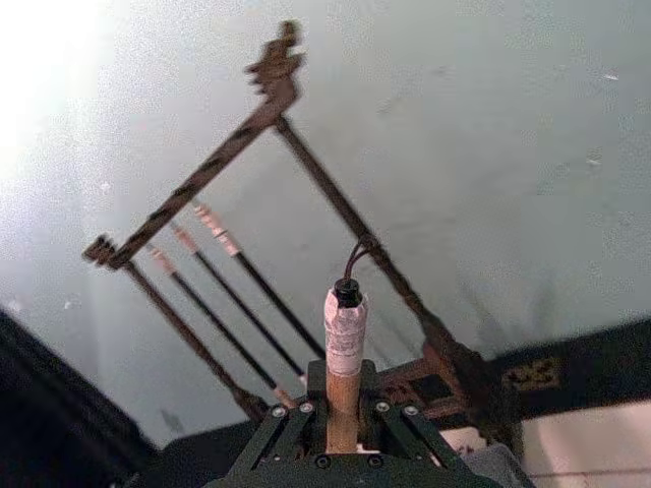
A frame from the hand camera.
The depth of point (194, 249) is 14 inches.
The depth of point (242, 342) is 24 inches.
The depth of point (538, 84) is 12 inches.
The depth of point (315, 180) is 11 inches.
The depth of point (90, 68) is 18 inches.
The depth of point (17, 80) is 21 inches.
